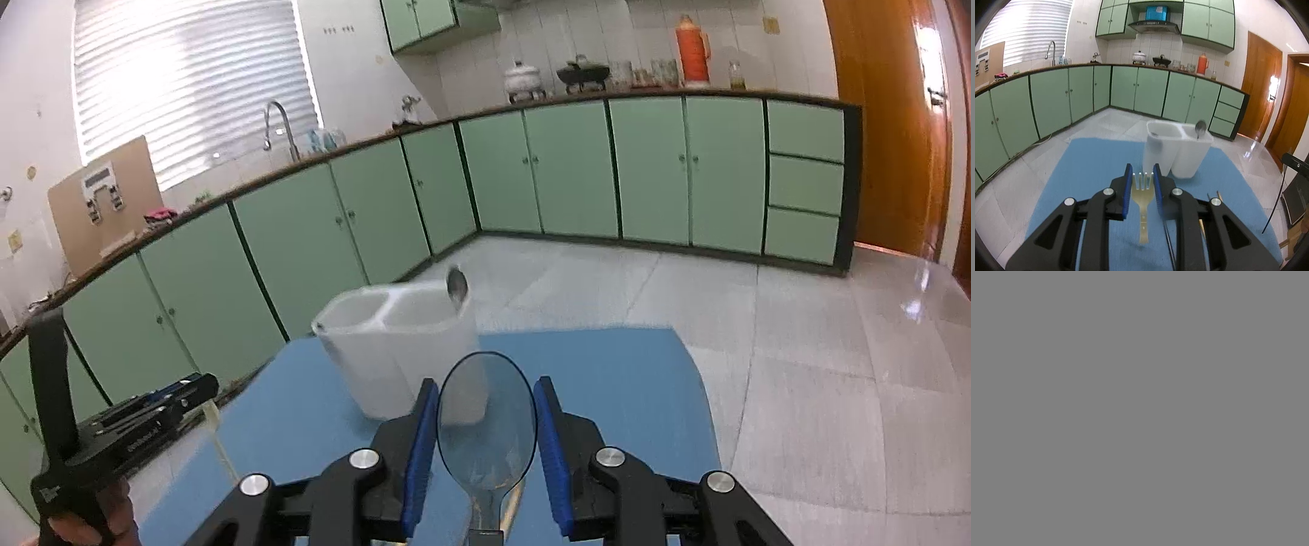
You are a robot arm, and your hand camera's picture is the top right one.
Which is nearer to us in this shot, the white two-compartment holder at (1174, 154) or the silver fork at (1142, 192)?
the silver fork
From this vantage point, how far off is point (1048, 75)?
896 mm
How long would a straight line from the blue mat at (1091, 163) to the white two-compartment holder at (1174, 154) be?
215 mm
